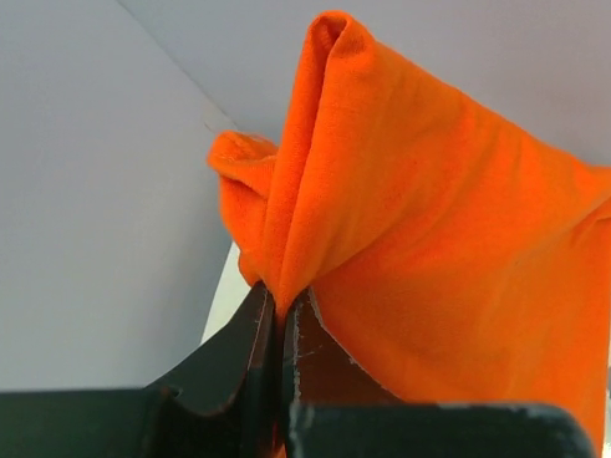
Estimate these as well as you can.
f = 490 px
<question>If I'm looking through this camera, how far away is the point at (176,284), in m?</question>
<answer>The point at (176,284) sits about 0.432 metres away.</answer>
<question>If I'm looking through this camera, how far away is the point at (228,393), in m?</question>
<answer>The point at (228,393) sits about 0.071 metres away.</answer>
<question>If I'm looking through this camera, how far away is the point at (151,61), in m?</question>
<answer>The point at (151,61) sits about 0.355 metres away.</answer>
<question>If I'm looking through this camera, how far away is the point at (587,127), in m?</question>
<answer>The point at (587,127) sits about 0.243 metres away.</answer>
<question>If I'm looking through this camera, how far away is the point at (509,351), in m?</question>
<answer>The point at (509,351) sits about 0.191 metres away.</answer>
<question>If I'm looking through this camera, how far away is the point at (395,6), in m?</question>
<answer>The point at (395,6) sits about 0.213 metres away.</answer>
